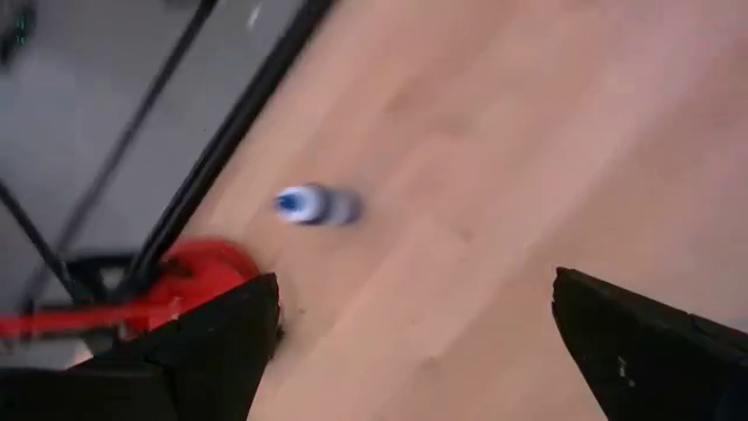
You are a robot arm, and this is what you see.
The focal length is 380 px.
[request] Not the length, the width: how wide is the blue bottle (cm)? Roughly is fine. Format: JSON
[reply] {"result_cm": 3}
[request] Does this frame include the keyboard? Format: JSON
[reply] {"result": false}
